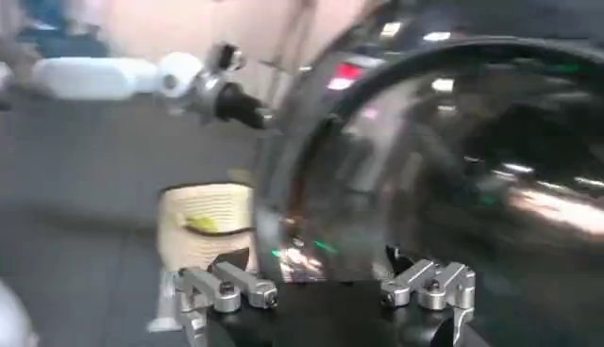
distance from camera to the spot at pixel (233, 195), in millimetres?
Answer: 1157
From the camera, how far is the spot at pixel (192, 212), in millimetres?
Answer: 1041
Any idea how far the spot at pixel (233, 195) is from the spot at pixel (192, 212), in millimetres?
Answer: 169
